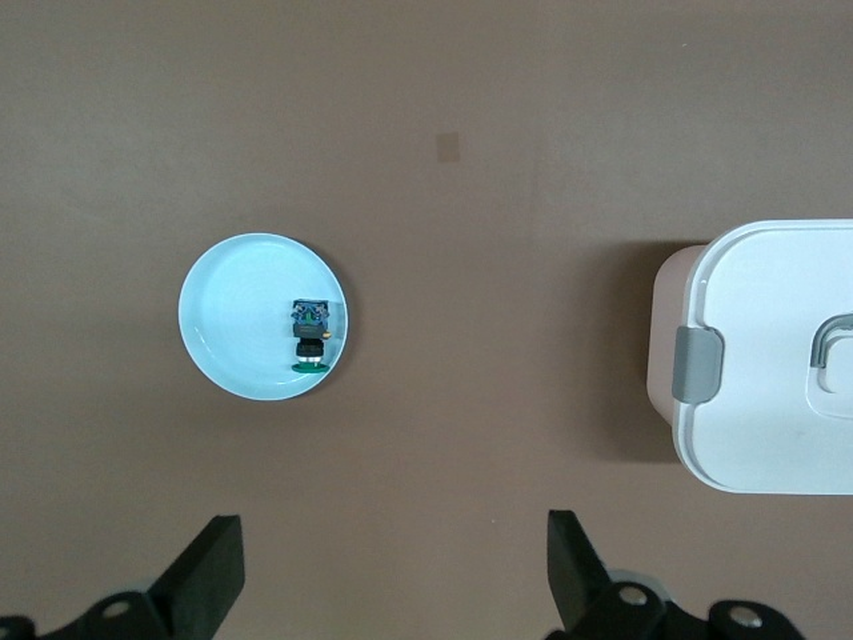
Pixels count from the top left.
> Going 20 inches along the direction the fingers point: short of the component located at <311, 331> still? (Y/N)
N.
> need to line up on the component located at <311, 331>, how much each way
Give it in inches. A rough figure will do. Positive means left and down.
+5, -1
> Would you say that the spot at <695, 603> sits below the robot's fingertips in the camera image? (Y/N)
Y.
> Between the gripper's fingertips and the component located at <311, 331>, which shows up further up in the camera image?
The component located at <311, 331>.
